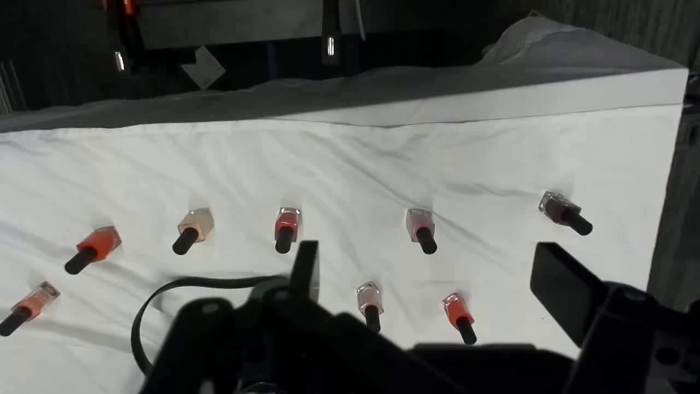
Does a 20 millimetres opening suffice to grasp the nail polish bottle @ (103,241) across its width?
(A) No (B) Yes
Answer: A
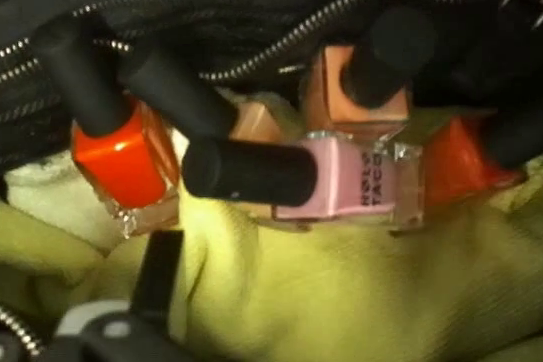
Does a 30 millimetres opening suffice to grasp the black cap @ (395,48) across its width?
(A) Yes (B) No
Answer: A
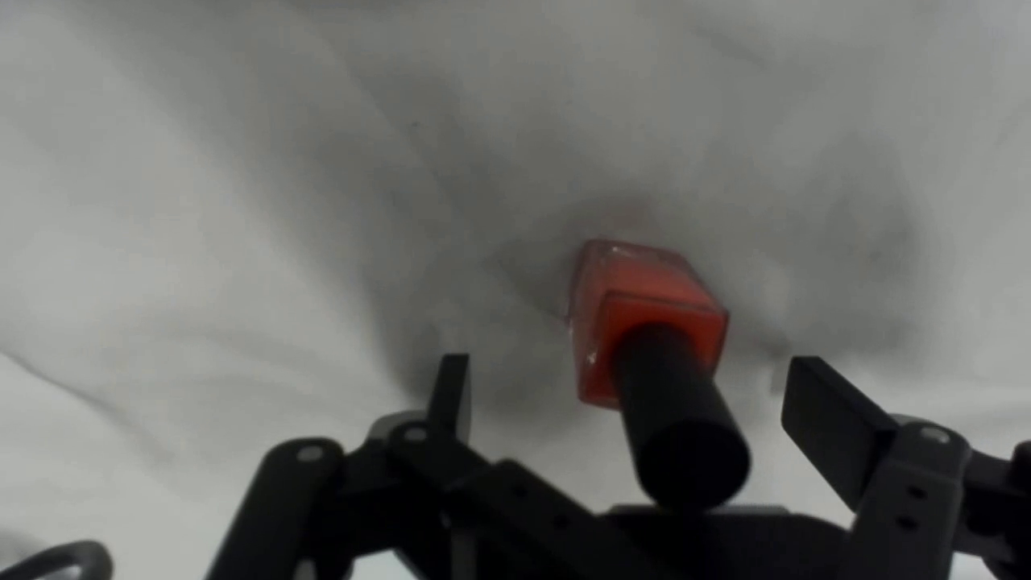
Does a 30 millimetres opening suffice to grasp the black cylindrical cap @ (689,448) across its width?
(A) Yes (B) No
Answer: A
